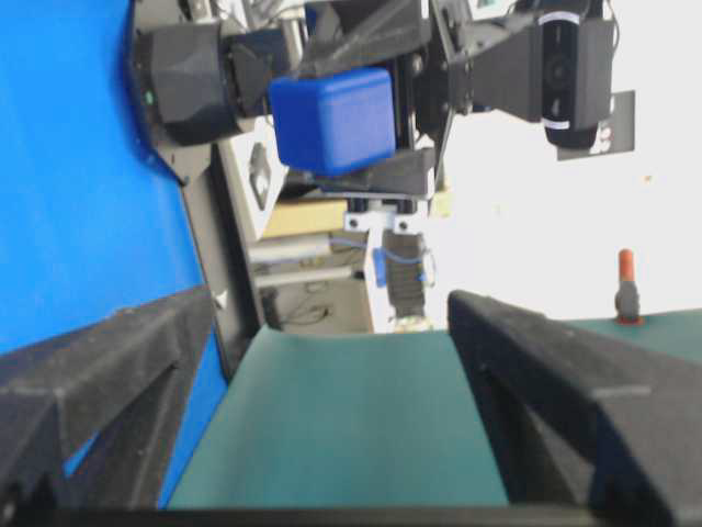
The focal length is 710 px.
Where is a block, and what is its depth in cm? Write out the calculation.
Pixel: (331, 120)
Edges: (274, 130), (393, 116)
Span in the image = sqrt((393 - 274)**2 + (130 - 116)**2) = 120 px
Real span ~ 5.3 cm
Distance = focal length * real span / span in the image = 710 * 5.3 / 120 = 31.4 cm
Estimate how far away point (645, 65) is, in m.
2.88
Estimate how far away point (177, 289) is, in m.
0.76
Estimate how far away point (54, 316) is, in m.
0.55
